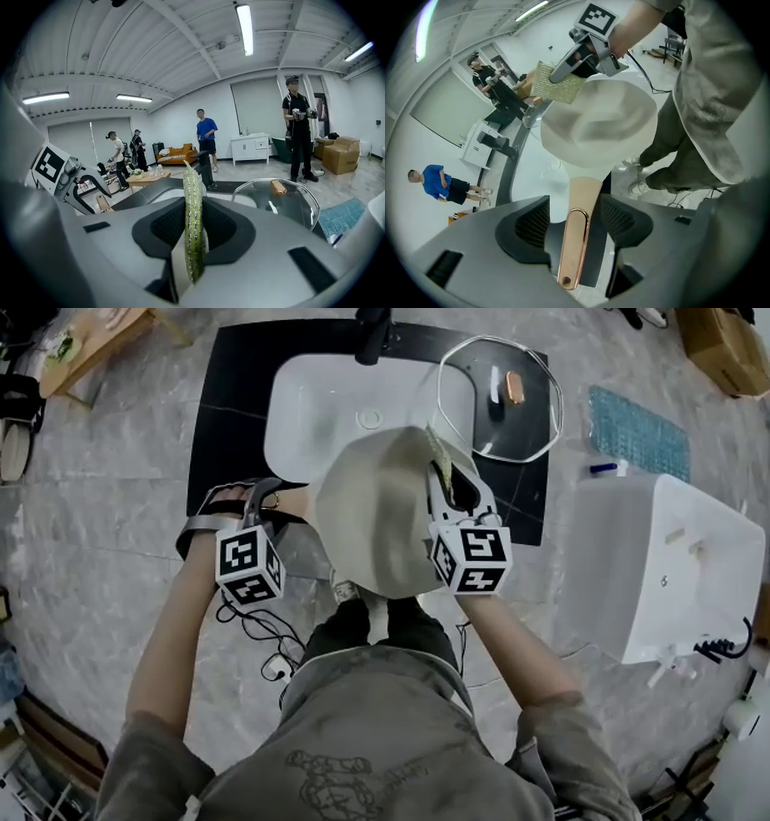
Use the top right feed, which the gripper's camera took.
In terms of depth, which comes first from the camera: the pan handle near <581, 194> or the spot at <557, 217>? I'd say the pan handle near <581, 194>.
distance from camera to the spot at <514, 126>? Maybe 82.9 inches.
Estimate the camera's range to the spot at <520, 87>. That's 90.3 inches.
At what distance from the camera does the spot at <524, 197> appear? 11.8 inches from the camera.
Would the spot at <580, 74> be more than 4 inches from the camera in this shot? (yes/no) Yes
